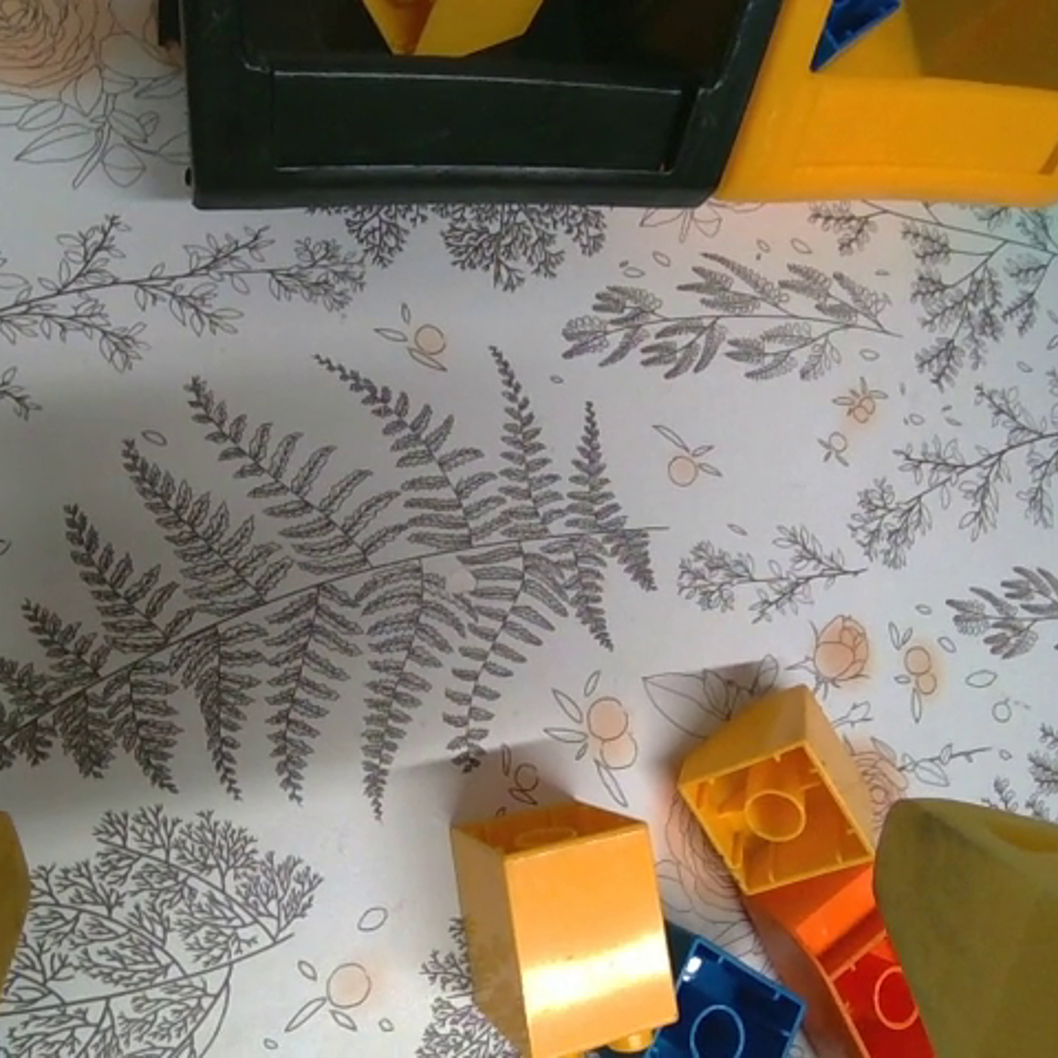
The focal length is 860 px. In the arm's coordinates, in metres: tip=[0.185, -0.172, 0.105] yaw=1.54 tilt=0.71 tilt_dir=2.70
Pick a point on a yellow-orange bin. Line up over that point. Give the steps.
Yellow-orange bin: at (966, 100)
Where the gripper would land: (300, 773)
Error right in the picture ~ 0.151 m
Error up in the picture ~ 0.158 m
Picture right, in the arm's axes = (cos(yaw), sin(yaw)) = (cos(1.54), sin(1.54)) = (0.031, 1.000)
Picture up, in the arm's axes = (-sin(yaw), cos(yaw)) = (-1.000, 0.031)
Move = error right * picture right + error up * picture up = 0.151 * (0.031, 1.000) + 0.158 * (-1.000, 0.031) = (-0.153, 0.156) m
New position = tip + move = (0.185, -0.172) + (-0.153, 0.156) = (0.032, -0.016) m
Length of the move = sqrt((-0.153)**2 + 0.156**2) = 0.219 m
Lined up already (within 0.02 m)? 0.219 >= 0.02, so no
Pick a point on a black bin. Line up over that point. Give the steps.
Black bin: at (613, 104)
Where the gripper would land: (300, 773)
Error right in the picture ~ 0.056 m
Error up in the picture ~ 0.138 m
Picture right, in the arm's axes = (cos(yaw), sin(yaw)) = (cos(1.54), sin(1.54)) = (0.031, 1.000)
Picture up, in the arm's axes = (-sin(yaw), cos(yaw)) = (-1.000, 0.031)
Move = error right * picture right + error up * picture up = 0.056 * (0.031, 1.000) + 0.138 * (-1.000, 0.031) = (-0.136, 0.060) m
New position = tip + move = (0.185, -0.172) + (-0.136, 0.060) = (0.049, -0.112) m
Length of the move = sqrt((-0.136)**2 + 0.060**2) = 0.149 m
Lined up already (within 0.02 m)? 0.149 >= 0.02, so no
